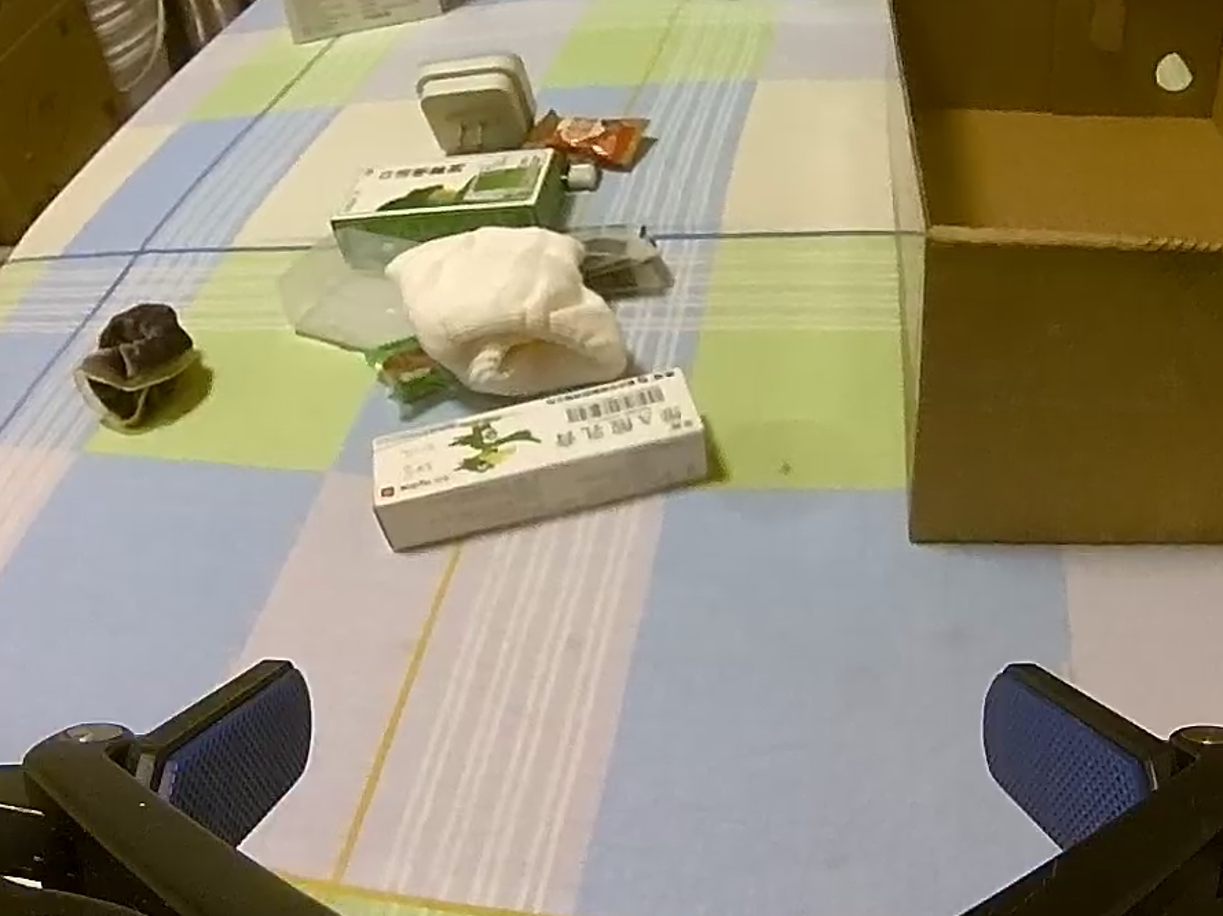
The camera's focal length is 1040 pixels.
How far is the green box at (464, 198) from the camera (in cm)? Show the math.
Actual span ≈ 12.3 cm
Endpoints: (333, 228), (563, 177)
Span in pixels = √((563 − 333)² + (228 − 177)²) = 236 px
Depth = focal length × actual span / span in pixels = 1040 × 12.3 / 236 = 54.2 cm
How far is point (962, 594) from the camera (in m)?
0.34
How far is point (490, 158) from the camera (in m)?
0.54
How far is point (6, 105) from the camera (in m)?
1.18
